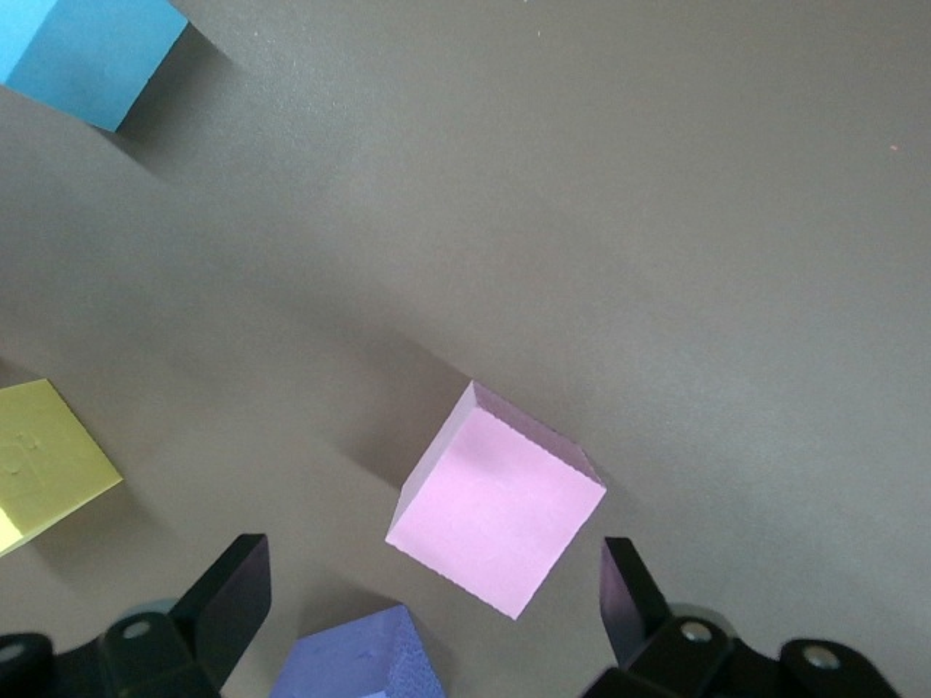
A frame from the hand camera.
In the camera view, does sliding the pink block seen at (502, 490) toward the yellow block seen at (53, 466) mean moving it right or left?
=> Left
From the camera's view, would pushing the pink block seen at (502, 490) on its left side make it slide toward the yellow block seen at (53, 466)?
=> No
